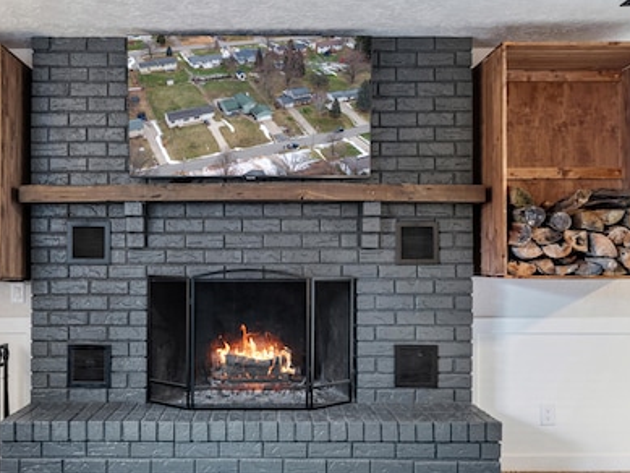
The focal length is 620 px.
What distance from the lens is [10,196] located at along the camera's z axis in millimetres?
2952

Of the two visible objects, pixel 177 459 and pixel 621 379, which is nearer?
pixel 177 459

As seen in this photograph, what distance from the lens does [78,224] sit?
3136 millimetres

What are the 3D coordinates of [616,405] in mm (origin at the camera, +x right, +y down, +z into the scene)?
(1626, 923, 3520)

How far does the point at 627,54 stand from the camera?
332 cm

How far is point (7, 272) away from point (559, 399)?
296 cm

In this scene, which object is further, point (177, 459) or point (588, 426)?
point (588, 426)

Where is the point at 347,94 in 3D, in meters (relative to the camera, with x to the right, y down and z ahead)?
(0.15, -0.70, 3.16)

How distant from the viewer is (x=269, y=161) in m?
3.11

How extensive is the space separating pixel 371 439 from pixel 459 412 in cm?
50

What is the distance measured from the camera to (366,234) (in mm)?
3223

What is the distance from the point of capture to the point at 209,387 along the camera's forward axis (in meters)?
3.17

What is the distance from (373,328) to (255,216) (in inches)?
33.1

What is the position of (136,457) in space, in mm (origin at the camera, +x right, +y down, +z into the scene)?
(-819, 1017, 2775)

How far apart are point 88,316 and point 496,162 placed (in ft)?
7.18

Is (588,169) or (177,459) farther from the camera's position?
(588,169)

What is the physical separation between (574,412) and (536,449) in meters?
0.29

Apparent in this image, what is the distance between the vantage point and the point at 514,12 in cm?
305

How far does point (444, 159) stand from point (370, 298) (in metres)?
0.82

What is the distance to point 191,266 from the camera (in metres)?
3.18

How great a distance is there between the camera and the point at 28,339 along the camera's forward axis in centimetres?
324
